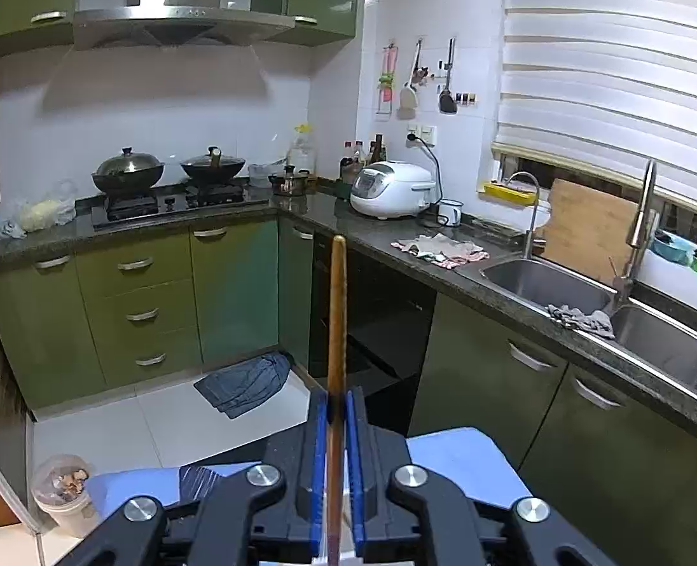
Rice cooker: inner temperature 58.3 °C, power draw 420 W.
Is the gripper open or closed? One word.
Closed
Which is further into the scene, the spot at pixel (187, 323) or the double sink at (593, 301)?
the spot at pixel (187, 323)
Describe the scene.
This is a kitchen with green cabinets and a dark L-shaped countertop. Two covered pans sit on the stove on the left, a white rice cooker stands near the corner, and a metal sink is on the right below a window blind. In the foreground, a black gripper holds an upright wooden stick.
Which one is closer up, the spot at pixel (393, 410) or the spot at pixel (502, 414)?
the spot at pixel (502, 414)
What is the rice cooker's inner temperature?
The rice cooker's inner temperature is 58.3 °C.
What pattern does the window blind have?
It has horizontal white and greyish bands.
